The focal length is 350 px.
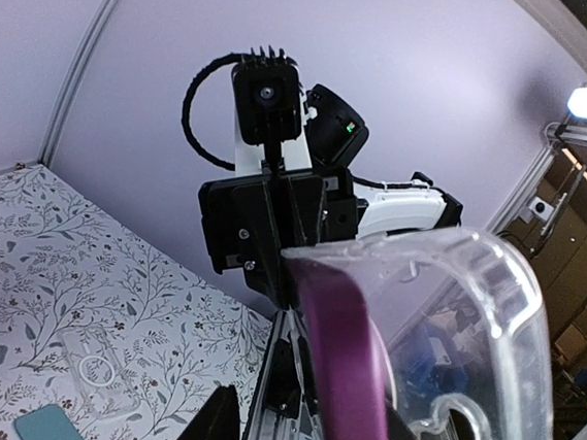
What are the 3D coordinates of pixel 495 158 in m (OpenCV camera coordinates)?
(0.442, -0.136, 0.676)

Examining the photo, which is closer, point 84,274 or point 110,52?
point 84,274

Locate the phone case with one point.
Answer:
[489,320]

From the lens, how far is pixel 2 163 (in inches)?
24.26

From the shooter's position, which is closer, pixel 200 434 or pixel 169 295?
pixel 200 434

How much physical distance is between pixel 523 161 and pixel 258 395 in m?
0.735

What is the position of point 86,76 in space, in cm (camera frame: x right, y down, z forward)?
(-50.4, -34.9, 70.6)

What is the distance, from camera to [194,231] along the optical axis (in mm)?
784

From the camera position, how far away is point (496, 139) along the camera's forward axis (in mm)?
665

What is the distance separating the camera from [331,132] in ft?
0.928

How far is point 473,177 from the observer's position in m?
0.695

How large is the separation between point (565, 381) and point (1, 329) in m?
3.741

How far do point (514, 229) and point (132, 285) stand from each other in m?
0.812

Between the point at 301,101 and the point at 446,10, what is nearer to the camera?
the point at 301,101

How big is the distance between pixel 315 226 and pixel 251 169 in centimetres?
7.1

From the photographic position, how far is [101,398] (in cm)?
38.4

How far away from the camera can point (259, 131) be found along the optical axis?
19.6 cm

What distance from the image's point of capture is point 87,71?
703mm
